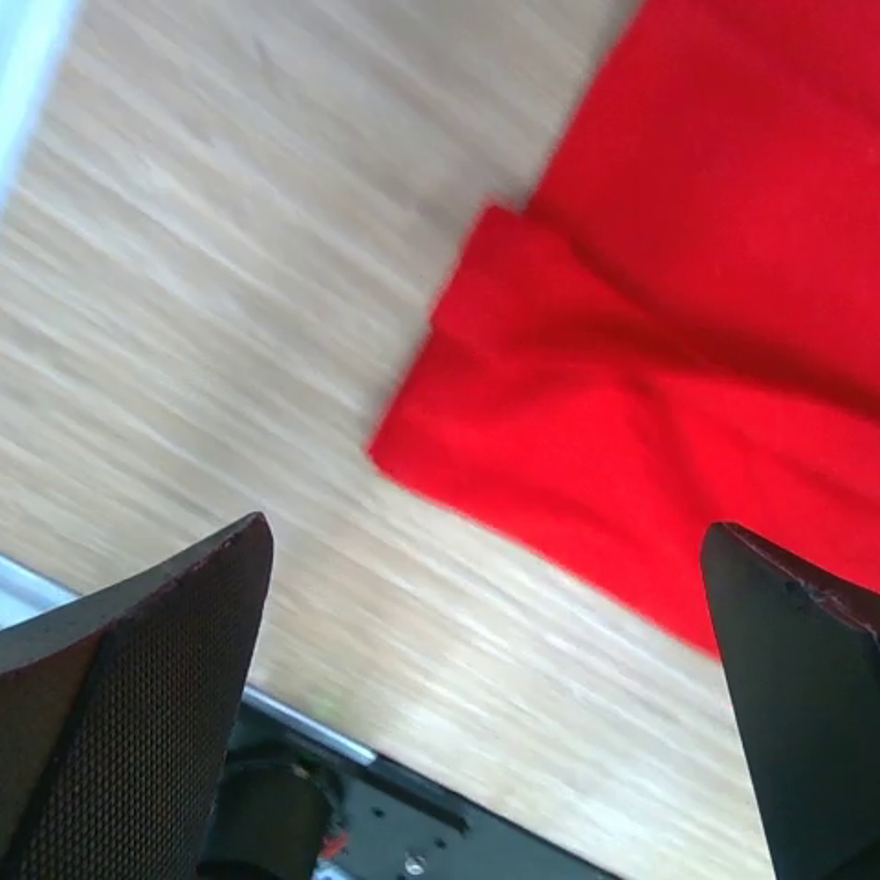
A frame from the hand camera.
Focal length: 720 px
The axial distance from the jaws to the red cloth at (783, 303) is 12 cm.
The red cloth is positioned to the gripper's right.
